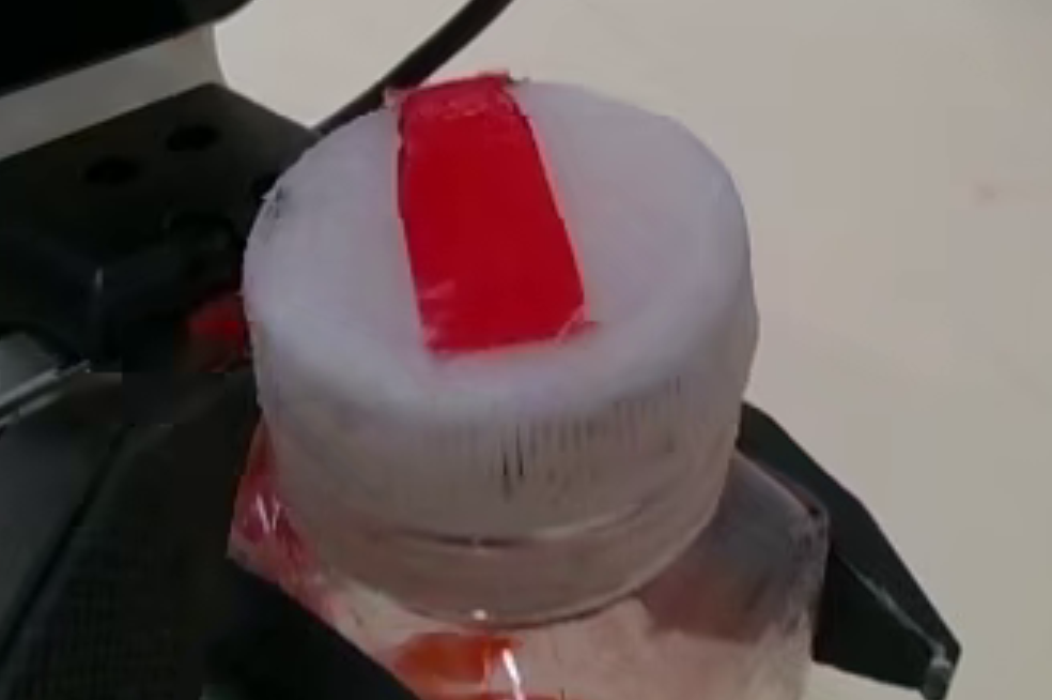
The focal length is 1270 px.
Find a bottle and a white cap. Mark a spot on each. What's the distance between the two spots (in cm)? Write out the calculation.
Bottle: pixel (517, 592), depth ~ 9.7 cm
White cap: pixel (498, 332), depth ~ 8.9 cm
Gap in the image plane ~ 2.0 cm
Depth gap = 9.7 - 8.9 = 0.8 cm
Distance = sqrt(gap in the image plane**2 + depth gap**2) = sqrt(2.0**2 + 0.8**2) = 2.2 cm
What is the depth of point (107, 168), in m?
0.147
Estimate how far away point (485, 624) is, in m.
0.100
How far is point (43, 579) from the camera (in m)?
0.067
